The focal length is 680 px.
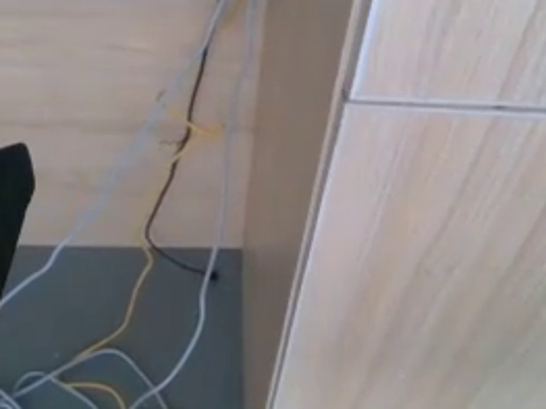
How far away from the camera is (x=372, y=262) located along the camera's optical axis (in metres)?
0.523

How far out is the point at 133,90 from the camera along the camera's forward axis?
3.445 ft

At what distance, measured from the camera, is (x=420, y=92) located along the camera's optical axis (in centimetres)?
39.2

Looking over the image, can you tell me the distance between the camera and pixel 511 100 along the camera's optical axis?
0.400 m

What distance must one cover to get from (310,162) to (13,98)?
0.726 metres

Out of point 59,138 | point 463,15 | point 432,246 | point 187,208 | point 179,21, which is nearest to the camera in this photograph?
point 463,15

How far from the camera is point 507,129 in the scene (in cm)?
41.7

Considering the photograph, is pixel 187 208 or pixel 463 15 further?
pixel 187 208

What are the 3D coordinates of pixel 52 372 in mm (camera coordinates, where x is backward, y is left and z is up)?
(-1172, 366, -281)

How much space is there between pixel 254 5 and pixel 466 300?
524mm

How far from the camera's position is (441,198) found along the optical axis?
0.465 metres

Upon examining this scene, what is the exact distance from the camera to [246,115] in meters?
1.080

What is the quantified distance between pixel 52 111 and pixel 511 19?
2.810ft

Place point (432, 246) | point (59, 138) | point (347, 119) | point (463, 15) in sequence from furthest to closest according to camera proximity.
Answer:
point (59, 138), point (432, 246), point (347, 119), point (463, 15)

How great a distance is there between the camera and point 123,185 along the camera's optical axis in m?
1.207

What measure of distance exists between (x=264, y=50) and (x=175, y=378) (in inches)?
22.79

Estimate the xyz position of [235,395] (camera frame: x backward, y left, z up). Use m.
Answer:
(-1.174, 0.061, -0.317)

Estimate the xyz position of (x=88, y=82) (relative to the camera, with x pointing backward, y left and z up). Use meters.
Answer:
(-1.035, 0.273, 0.182)

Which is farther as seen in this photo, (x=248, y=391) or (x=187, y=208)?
(x=187, y=208)

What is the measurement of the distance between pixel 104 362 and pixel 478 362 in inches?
28.52

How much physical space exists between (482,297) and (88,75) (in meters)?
0.690

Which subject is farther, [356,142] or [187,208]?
[187,208]

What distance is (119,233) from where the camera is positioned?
51.39 inches
